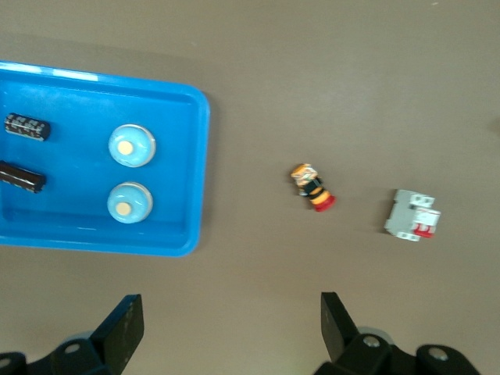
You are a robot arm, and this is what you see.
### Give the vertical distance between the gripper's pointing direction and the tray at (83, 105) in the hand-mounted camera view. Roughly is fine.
Up by 15 cm.

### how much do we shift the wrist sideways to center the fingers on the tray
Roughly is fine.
Left by 24 cm.

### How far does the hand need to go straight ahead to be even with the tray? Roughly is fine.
About 31 cm.

